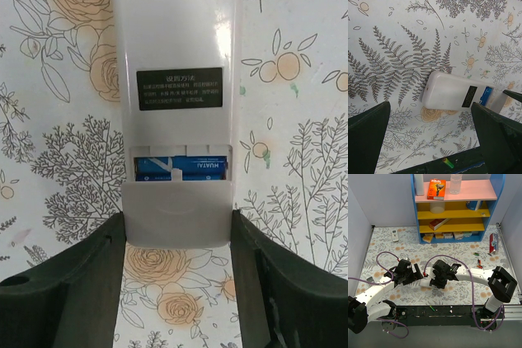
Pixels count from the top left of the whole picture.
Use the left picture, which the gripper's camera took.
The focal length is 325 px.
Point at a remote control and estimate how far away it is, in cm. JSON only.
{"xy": [176, 52], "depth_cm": 13.5}
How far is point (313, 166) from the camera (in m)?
0.173
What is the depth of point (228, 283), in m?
0.097
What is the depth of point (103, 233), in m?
0.117
